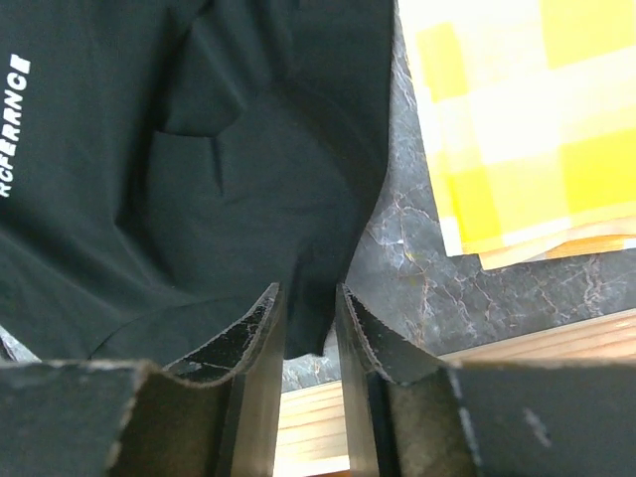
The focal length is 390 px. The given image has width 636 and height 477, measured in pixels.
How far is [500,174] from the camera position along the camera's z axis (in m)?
0.14

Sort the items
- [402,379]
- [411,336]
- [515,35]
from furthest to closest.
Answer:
[411,336], [515,35], [402,379]

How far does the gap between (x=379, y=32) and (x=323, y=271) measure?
0.322 ft

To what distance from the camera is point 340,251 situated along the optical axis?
169mm

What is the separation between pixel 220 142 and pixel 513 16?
0.389 feet

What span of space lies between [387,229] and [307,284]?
44 millimetres

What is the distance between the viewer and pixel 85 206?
0.19 meters

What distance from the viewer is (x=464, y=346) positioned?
0.570ft

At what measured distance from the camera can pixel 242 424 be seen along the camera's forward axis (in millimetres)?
64

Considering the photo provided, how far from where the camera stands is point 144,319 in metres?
0.21

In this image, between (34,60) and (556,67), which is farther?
(34,60)

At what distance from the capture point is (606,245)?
14.4cm

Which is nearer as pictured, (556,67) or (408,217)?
(556,67)

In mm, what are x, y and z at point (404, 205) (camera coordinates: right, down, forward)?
(37, -14, 161)

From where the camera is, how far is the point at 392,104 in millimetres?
150

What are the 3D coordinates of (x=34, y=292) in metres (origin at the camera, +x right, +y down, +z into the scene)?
(-0.157, 0.030, 0.215)

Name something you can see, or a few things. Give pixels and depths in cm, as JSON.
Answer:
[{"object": "underwear", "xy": [199, 170], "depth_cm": 17.4}]

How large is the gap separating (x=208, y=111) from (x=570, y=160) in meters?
0.14
